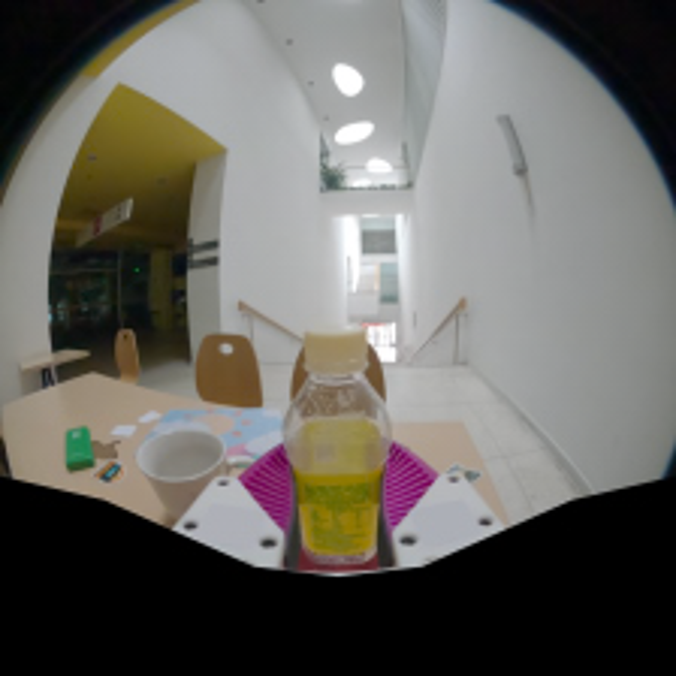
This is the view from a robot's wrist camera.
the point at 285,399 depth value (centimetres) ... 295.3
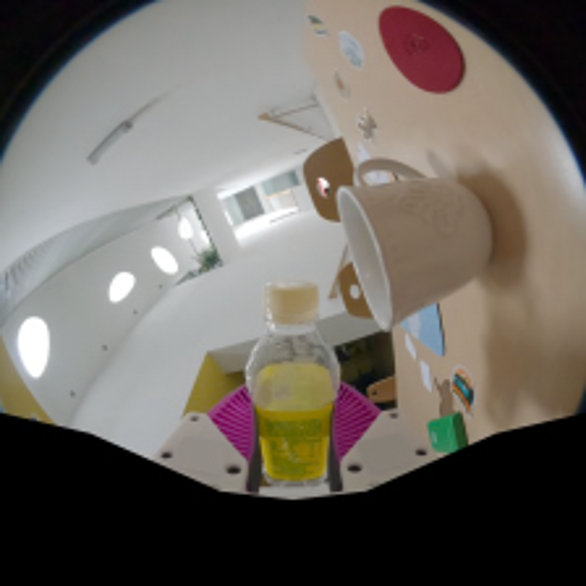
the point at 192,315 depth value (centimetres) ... 531.5
